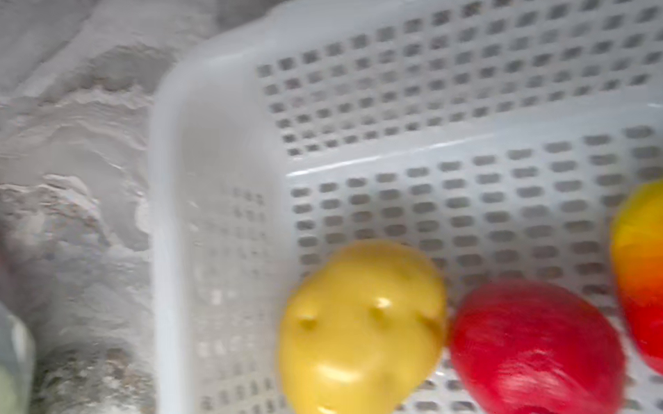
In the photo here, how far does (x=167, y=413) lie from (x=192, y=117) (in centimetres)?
12.1

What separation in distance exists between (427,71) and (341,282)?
10.4cm

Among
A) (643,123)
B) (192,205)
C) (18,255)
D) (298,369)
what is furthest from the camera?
(18,255)

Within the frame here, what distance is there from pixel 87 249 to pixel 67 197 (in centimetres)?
4.3

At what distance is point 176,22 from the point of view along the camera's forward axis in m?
0.324

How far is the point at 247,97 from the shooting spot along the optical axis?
22.9 centimetres

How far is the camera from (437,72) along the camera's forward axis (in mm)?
252

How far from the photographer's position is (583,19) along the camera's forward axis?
9.33 inches

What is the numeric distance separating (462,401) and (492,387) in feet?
0.184

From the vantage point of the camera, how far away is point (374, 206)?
11.24 inches

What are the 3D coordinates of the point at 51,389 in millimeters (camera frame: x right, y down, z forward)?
(-194, 123, 289)

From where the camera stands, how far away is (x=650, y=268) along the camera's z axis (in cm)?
23.5

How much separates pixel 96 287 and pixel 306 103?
188 millimetres

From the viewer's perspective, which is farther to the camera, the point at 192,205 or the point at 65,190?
the point at 65,190

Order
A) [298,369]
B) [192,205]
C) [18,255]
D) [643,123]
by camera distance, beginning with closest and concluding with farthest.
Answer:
[192,205]
[298,369]
[643,123]
[18,255]

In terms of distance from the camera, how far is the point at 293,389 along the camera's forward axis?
0.232 meters

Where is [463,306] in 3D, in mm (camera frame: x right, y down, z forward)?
(53, 41, 238)

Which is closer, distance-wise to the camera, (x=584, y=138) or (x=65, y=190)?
(x=584, y=138)

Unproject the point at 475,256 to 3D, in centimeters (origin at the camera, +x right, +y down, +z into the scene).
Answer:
(6.7, 2.4, 27.7)

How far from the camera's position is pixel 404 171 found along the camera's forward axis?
287 mm

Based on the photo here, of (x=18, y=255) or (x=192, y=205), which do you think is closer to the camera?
(x=192, y=205)

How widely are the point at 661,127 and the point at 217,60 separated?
20.9 cm

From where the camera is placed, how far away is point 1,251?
30.9cm
